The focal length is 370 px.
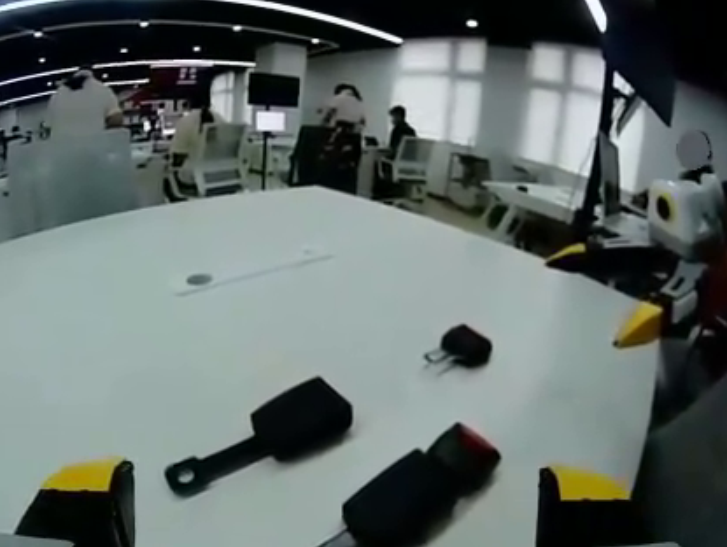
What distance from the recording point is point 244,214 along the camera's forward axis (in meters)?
0.92

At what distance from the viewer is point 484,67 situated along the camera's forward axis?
169.75 inches

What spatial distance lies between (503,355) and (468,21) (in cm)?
522.7

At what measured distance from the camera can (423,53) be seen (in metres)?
4.89

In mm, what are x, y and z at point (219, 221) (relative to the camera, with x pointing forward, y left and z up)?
(846, 345, 128)

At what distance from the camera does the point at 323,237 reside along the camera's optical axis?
0.79 metres

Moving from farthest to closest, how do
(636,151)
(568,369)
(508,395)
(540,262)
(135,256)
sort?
(636,151) > (540,262) > (135,256) > (568,369) > (508,395)

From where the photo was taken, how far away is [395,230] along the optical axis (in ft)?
2.93

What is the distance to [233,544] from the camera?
18.4cm

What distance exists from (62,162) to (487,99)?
4.84 metres

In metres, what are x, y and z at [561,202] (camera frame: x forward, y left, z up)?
(1.918, -1.154, 0.419)

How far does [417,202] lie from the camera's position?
451.8 cm

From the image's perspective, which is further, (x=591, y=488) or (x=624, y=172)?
(x=624, y=172)

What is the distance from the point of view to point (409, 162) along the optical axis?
4.24m

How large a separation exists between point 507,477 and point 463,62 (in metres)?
5.42

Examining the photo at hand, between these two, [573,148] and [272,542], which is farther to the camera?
[573,148]

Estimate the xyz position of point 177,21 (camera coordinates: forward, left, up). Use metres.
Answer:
(3.989, 2.584, 3.725)

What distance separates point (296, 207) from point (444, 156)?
4278mm

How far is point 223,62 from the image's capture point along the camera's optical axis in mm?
5573

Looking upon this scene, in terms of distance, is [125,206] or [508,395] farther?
[125,206]

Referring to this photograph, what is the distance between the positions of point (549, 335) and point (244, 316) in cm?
42.6

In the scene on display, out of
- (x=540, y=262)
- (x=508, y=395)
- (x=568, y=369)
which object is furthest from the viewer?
(x=540, y=262)

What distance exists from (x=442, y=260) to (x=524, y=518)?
55.0 cm
